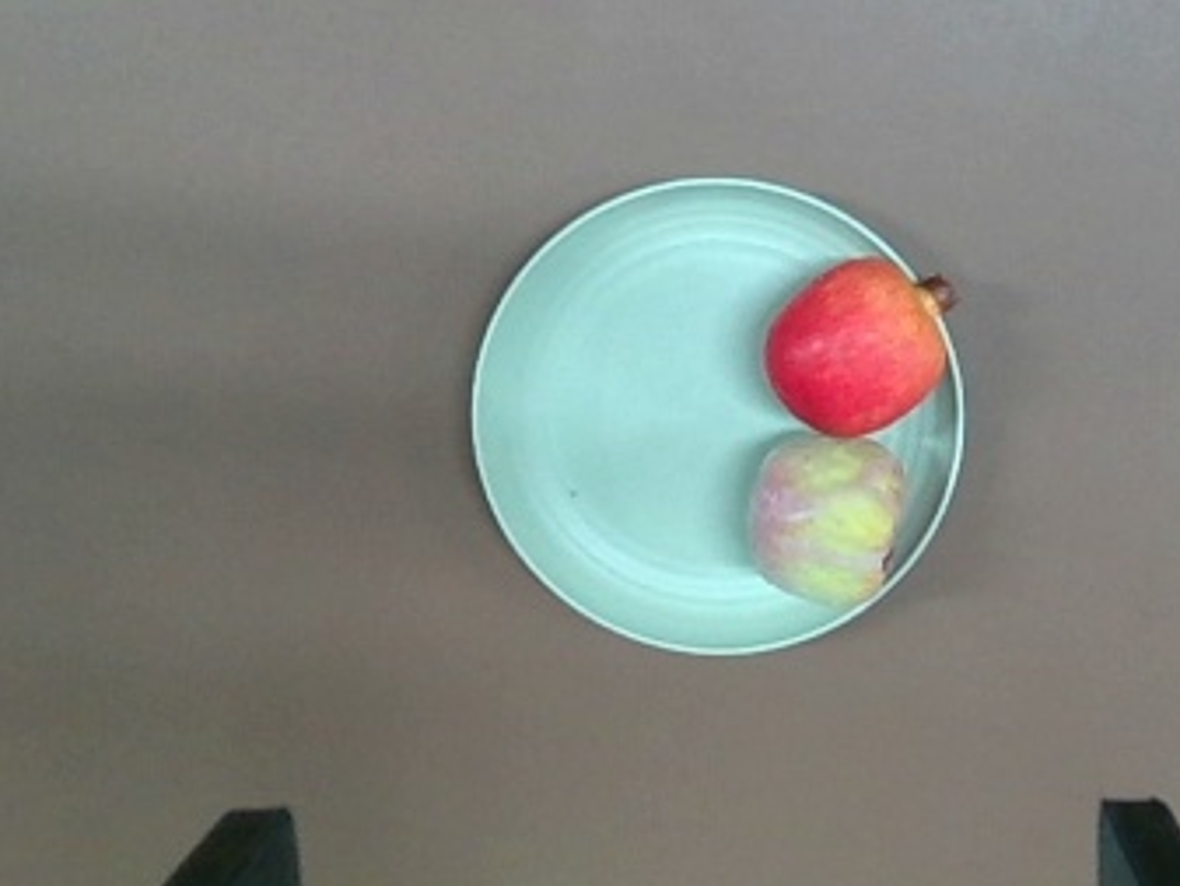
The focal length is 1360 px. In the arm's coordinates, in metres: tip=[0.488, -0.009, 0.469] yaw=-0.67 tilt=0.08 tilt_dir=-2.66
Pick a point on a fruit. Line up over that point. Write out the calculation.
Fruit: pixel (856, 348)
Going straight down, the gripper lands at: (789, 273)
Offset right in the picture ≈ 0.028 m
Offset up in the picture ≈ -0.020 m
Picture right, in the arm's axes = (cos(yaw), sin(yaw)) = (cos(-0.67), sin(-0.67)) = (0.784, -0.621)
Picture up, in the arm's axes = (-sin(yaw), cos(yaw)) = (0.621, 0.784)
Move = offset right × picture right + offset up × picture up = 0.028 × (0.784, -0.621) + (-0.020) × (0.621, 0.784) = (0.010, -0.033) m
Goal = tip + move = (0.488, -0.009) + (0.010, -0.033) = (0.498, -0.042) m
Distance to move = √(0.010² + (-0.033)²) = 0.034 m
Lined up already (within 0.02 m)? 0.034 ≥ 0.02, so no
